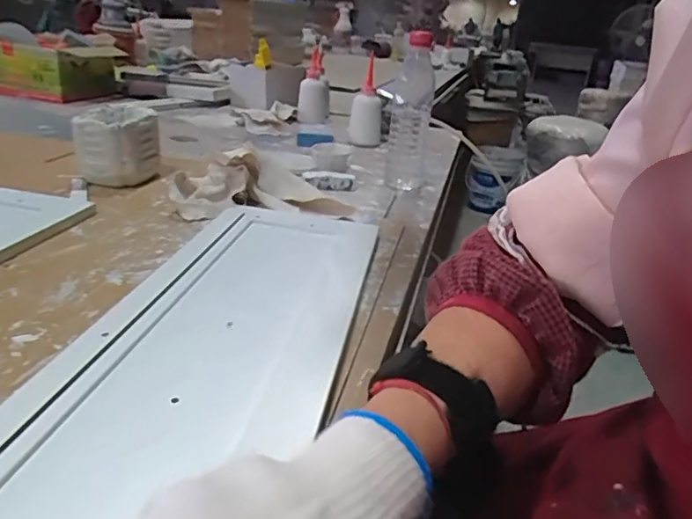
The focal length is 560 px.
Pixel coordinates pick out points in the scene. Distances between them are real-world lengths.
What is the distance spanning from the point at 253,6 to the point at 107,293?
5.764 feet

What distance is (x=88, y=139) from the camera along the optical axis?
68.2 centimetres

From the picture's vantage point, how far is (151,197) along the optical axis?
707 millimetres

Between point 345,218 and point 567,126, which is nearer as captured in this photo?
point 345,218

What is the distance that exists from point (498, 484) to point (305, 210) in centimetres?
40.0

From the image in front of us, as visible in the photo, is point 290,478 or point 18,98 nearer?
point 290,478

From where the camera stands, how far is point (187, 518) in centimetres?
17.8

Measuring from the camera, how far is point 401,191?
2.736 ft

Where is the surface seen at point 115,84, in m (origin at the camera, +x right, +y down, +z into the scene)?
(-0.573, -0.437, 1.382)

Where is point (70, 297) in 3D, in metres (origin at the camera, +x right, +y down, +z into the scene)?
(-0.225, 0.031, 0.453)

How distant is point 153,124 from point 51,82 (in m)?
0.66

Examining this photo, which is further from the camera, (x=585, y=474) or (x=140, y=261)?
(x=140, y=261)

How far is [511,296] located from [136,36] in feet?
6.32

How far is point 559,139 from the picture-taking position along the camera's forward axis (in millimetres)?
2576

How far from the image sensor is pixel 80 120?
682 mm

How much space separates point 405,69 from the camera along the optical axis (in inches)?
30.87

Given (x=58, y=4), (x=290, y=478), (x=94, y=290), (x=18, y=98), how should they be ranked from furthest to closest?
(x=58, y=4)
(x=18, y=98)
(x=94, y=290)
(x=290, y=478)

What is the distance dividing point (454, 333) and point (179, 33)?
105.74 inches

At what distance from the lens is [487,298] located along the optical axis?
301 millimetres

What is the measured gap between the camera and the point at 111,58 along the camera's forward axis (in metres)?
1.33

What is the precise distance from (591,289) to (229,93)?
126.2 centimetres

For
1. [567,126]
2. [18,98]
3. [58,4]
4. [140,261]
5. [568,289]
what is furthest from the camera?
[567,126]

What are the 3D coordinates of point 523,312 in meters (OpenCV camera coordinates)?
(0.092, 0.028, 0.288)
